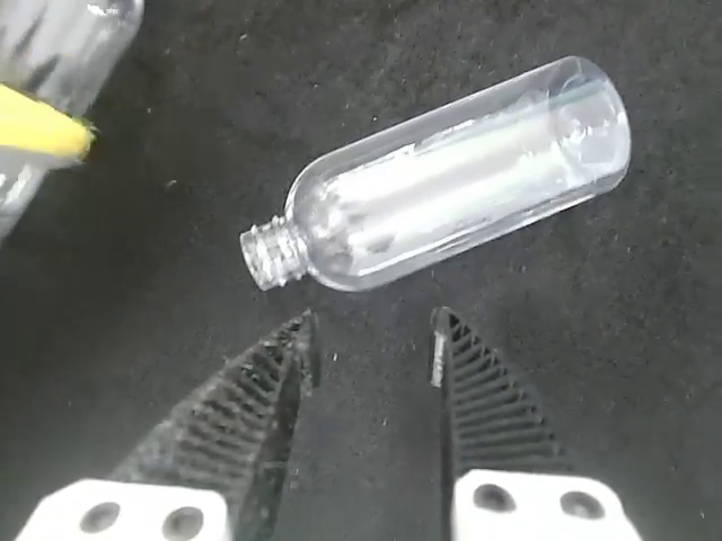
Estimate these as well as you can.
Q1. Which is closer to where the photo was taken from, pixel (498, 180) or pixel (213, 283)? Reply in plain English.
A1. Going with pixel (498, 180).

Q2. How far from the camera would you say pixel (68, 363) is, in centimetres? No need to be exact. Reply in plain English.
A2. Estimated at 17 cm.

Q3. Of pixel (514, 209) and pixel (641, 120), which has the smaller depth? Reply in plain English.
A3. Pixel (514, 209) is nearer.

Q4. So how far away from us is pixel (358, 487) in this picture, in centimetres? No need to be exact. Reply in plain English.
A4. Around 18 cm.

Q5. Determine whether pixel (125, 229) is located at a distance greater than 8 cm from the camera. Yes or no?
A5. yes

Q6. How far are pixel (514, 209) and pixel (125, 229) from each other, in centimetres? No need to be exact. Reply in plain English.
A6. Best guess: 12 cm.

